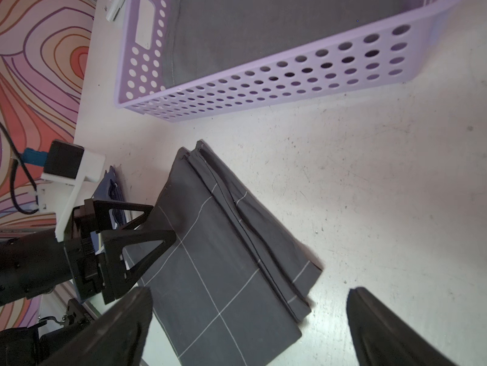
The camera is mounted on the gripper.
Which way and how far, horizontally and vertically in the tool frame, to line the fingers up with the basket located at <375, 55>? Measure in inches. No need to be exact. 3 inches right; 4 inches up
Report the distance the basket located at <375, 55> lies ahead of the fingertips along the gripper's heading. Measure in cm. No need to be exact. 10 centimeters
